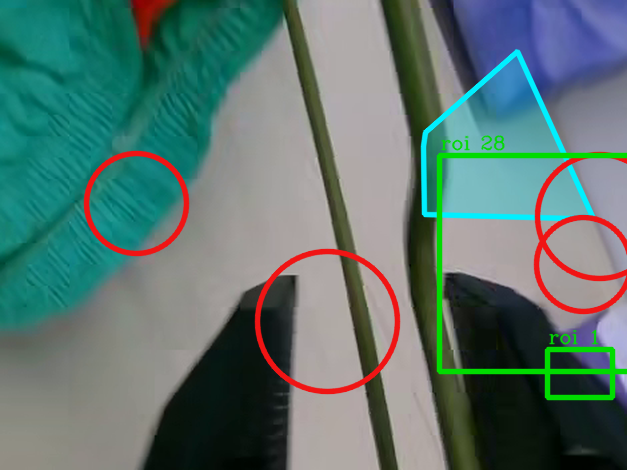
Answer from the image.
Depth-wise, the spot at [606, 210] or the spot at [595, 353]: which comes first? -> the spot at [595, 353]
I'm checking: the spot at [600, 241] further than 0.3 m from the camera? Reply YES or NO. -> YES
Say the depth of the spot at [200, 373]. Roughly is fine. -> about 0.07 m
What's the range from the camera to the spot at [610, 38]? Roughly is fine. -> about 0.40 m
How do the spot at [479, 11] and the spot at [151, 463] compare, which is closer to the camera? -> the spot at [151, 463]
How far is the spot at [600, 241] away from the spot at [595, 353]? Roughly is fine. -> about 0.27 m
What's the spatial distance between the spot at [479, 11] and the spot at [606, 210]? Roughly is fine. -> about 0.29 m
